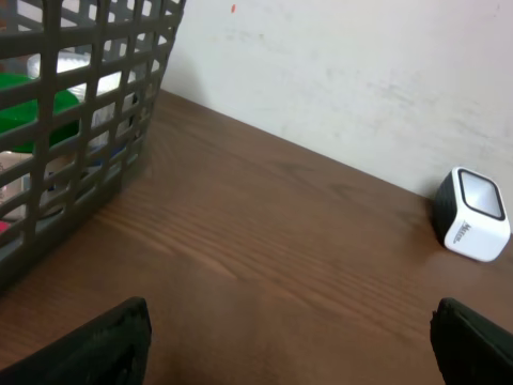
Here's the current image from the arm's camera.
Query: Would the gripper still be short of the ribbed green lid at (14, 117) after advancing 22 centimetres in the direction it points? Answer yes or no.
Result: no
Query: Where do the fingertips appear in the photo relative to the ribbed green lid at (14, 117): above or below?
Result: below
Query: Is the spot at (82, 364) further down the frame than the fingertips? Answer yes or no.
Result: yes
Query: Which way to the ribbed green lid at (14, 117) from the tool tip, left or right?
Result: left
